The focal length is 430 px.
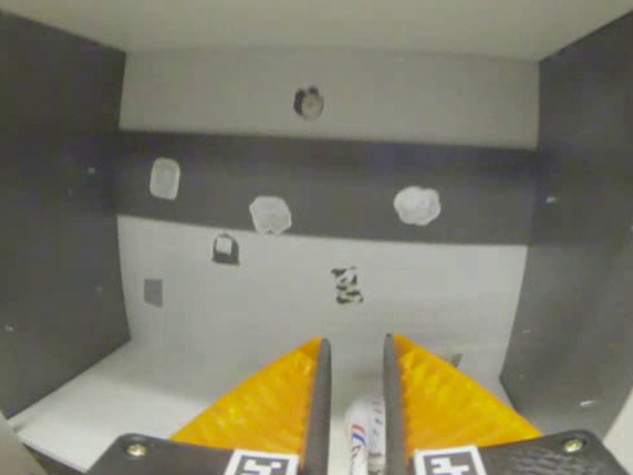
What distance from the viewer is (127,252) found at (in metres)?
0.508

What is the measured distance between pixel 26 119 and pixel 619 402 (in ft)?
1.720

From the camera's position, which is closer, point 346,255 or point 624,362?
point 624,362

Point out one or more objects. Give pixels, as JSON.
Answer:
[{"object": "shoe", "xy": [363, 456]}]

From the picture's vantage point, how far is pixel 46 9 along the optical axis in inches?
9.61

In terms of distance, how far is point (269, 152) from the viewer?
43.8 centimetres

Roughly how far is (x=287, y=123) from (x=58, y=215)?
10.81 inches

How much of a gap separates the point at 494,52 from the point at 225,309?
448 mm

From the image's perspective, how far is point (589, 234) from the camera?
269 mm

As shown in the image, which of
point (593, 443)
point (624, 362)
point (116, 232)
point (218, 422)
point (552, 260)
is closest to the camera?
point (593, 443)

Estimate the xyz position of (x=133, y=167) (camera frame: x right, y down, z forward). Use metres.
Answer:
(-0.226, -0.088, 0.472)

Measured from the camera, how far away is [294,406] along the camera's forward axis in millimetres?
109

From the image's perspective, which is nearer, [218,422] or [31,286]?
[218,422]

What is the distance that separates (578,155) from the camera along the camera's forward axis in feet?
0.931

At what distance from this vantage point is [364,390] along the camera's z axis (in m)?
0.473

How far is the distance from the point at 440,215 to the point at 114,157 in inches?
15.55

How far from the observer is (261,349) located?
20.15 inches

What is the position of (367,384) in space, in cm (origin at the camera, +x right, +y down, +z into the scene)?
(5.8, 20.7, 48.4)
